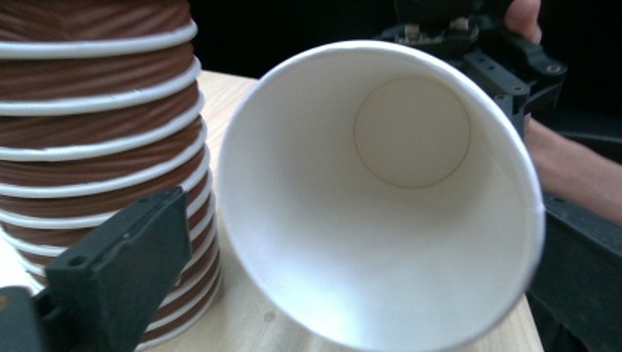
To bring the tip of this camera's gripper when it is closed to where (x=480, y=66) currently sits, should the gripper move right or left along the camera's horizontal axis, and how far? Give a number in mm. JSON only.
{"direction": "right", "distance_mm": 79}

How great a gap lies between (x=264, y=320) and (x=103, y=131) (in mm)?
130

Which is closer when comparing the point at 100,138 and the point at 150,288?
the point at 150,288

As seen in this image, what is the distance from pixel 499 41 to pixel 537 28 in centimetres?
1.8

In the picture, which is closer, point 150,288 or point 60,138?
point 150,288

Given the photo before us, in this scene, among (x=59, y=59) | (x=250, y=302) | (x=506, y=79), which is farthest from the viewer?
(x=250, y=302)

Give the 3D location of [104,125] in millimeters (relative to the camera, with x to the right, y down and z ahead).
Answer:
(-66, -16, 101)

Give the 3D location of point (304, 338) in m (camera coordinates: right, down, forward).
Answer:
(-0.004, 0.088, 0.172)

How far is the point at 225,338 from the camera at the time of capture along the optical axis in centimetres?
16.9

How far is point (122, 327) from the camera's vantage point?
62mm

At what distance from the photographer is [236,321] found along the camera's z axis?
6.99 inches

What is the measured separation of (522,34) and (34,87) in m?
0.214

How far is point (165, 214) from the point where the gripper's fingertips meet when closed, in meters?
0.060

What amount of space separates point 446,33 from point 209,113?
0.311 meters

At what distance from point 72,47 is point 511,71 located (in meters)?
0.189

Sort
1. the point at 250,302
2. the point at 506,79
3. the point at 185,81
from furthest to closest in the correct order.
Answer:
the point at 250,302
the point at 506,79
the point at 185,81

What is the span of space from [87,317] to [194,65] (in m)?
0.103

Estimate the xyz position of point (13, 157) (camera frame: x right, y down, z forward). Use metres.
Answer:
(-0.089, -0.006, 0.095)

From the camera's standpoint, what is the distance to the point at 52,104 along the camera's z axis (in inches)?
3.54

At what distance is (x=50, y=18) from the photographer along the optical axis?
8.2 centimetres

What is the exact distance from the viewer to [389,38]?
8.18 inches

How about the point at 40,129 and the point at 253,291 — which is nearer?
the point at 40,129

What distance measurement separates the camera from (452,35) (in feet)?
0.602

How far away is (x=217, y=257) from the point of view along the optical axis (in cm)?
18.9

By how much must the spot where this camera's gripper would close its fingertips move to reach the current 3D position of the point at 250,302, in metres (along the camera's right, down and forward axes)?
(-0.046, 0.067, 0.074)

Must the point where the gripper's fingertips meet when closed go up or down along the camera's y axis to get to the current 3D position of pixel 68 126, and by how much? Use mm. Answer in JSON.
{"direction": "up", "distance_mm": 23}

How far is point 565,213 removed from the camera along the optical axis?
0.209 ft
